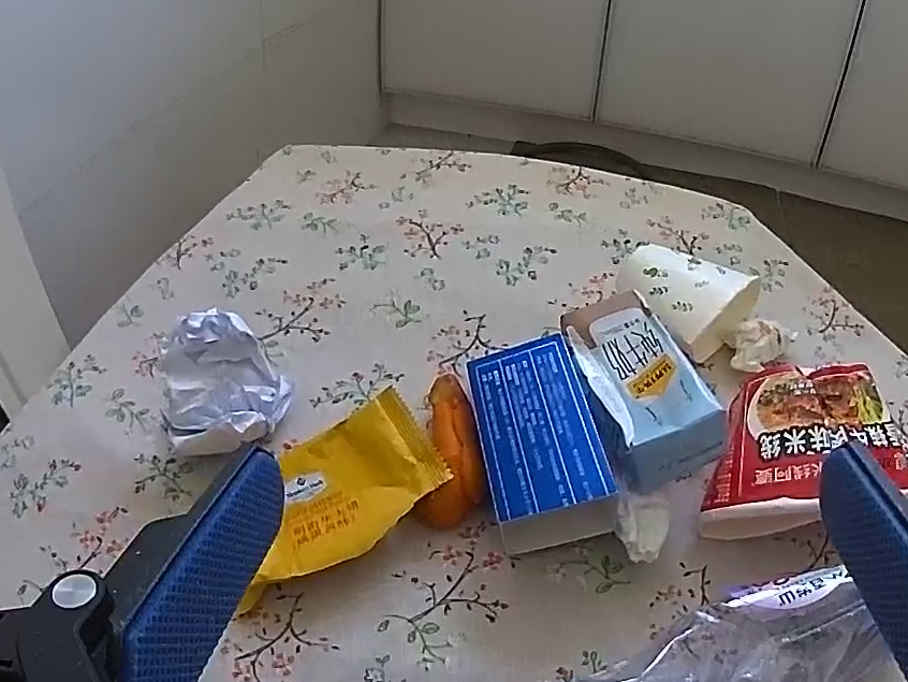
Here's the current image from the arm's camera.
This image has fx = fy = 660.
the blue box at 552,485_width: 5.6 cm
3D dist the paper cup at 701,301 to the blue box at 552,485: 18.0 cm
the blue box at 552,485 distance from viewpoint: 28.4 cm
